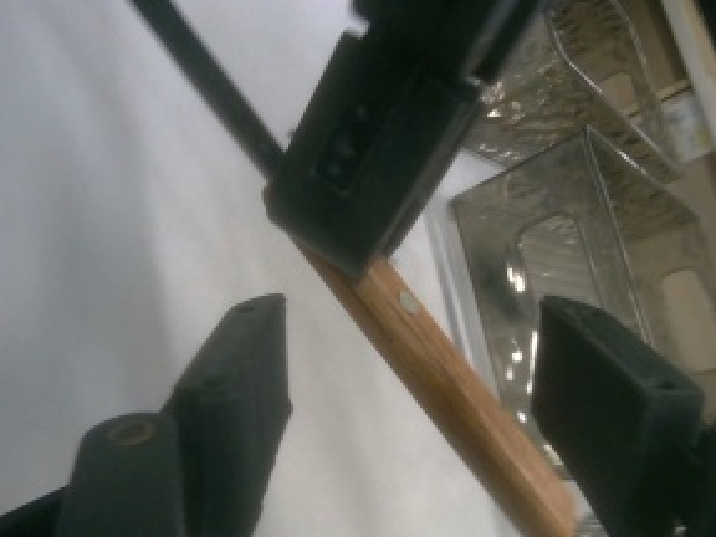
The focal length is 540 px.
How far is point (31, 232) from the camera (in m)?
0.129
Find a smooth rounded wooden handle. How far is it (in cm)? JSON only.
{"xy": [503, 458], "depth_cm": 10.8}
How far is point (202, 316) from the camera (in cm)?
15.7
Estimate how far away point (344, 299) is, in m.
0.111
